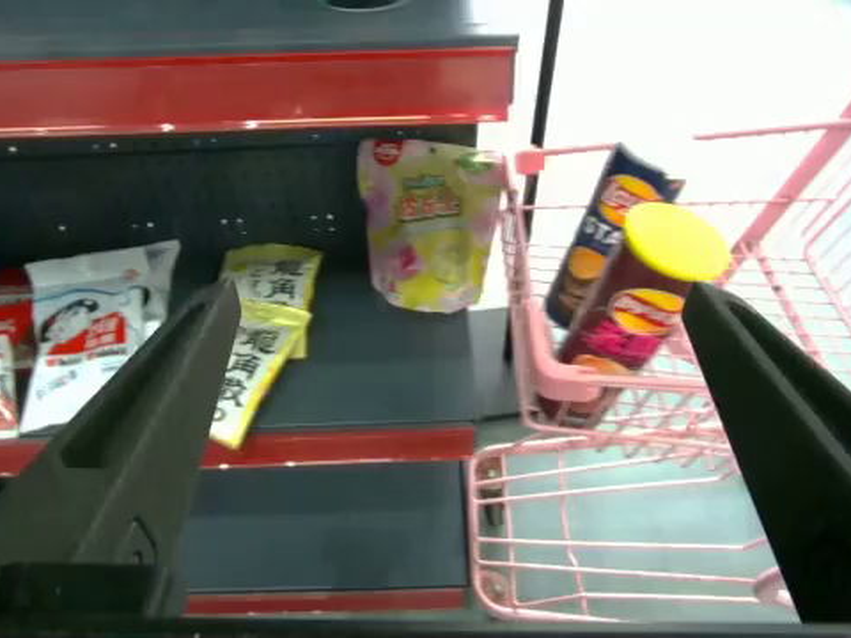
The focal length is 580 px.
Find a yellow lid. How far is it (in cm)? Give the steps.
Location: (674, 240)
Edge pixels: (628, 215), (723, 270)
Size in pixels = √((723 - 628)² + (270 - 215)²) = 110 px
Real size ≈ 6.8 cm
Distance from the camera = focal length · real size / size in pixels = 580 · 6.8 / 110 = 35.9 cm
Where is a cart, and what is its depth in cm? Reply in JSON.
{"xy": [619, 537], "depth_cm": 105.8}
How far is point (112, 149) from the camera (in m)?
0.700
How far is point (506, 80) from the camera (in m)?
0.328
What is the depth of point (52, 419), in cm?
64.0
